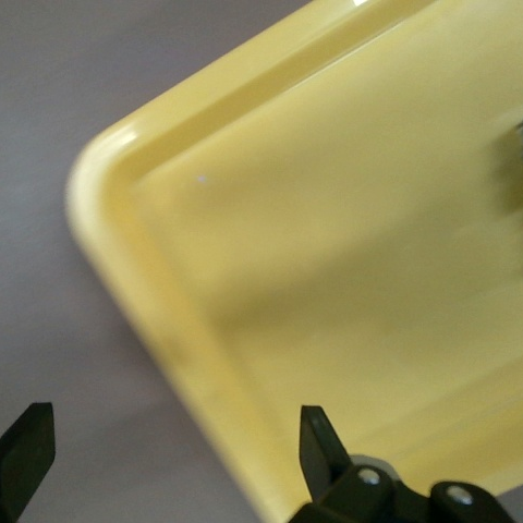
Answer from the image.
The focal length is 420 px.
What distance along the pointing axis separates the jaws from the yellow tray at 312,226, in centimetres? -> Estimated 6.8 cm.
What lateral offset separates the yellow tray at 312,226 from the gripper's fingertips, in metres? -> 0.066 m right to line up with the yellow tray at 312,226.
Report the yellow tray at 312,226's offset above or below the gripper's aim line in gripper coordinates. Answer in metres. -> The gripper's vertical error to the yellow tray at 312,226, expressed in its own frame, is 0.072 m up.
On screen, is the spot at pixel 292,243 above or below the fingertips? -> In the image, the spot at pixel 292,243 is above the fingertips.
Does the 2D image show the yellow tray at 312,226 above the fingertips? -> Yes.
